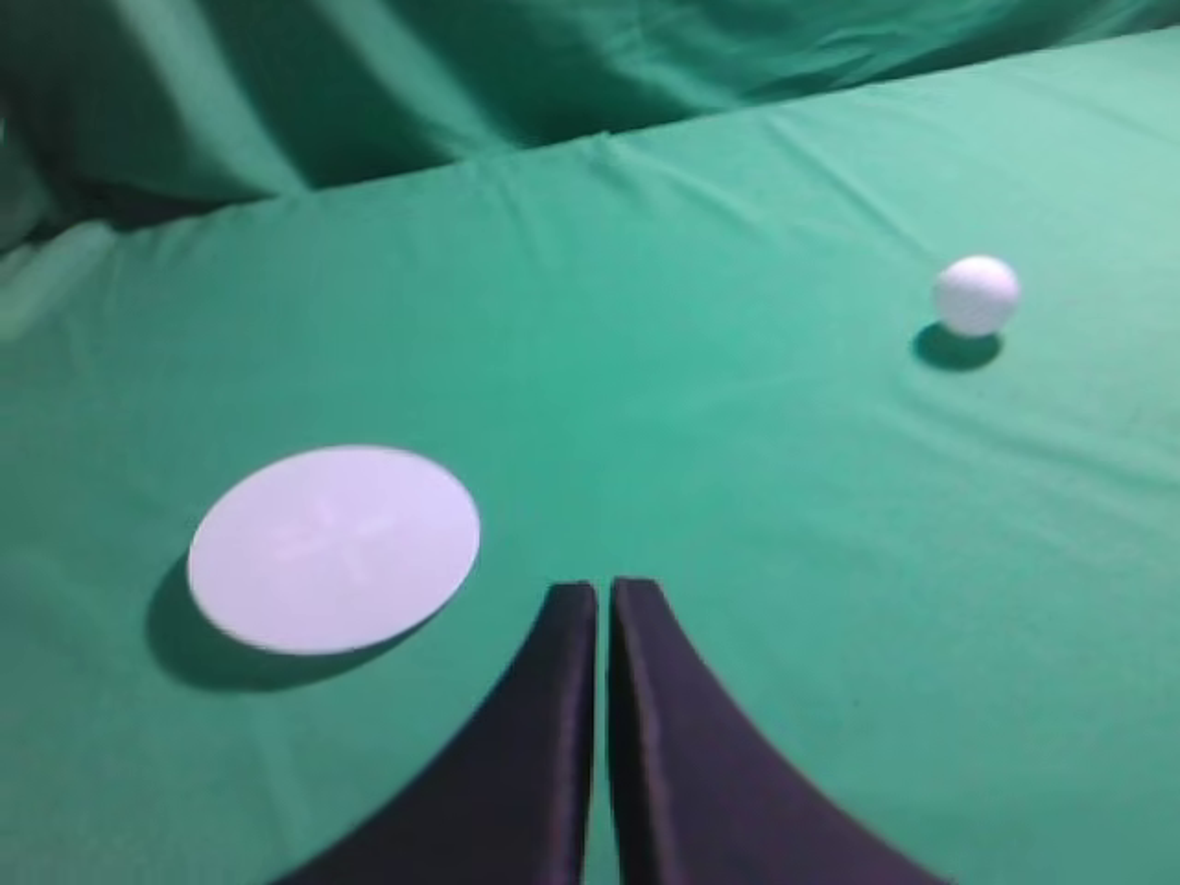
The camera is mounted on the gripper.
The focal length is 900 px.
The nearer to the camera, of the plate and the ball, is the plate.
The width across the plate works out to 120 mm.
